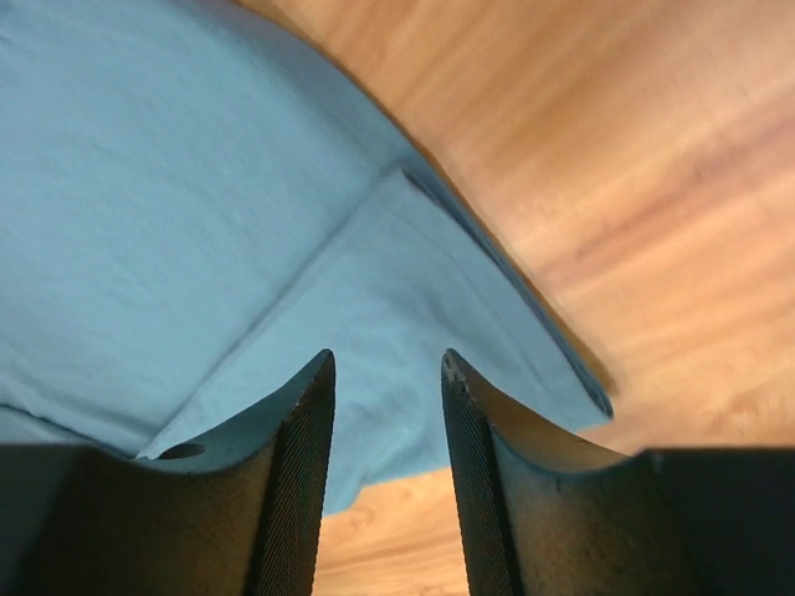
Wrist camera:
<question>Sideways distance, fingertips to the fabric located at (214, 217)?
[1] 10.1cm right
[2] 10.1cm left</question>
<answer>2</answer>
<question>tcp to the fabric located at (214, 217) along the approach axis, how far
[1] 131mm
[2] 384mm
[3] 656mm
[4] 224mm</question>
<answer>1</answer>
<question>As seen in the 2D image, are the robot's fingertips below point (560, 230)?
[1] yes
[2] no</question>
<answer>1</answer>
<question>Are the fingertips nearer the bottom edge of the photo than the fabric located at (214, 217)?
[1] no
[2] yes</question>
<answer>2</answer>
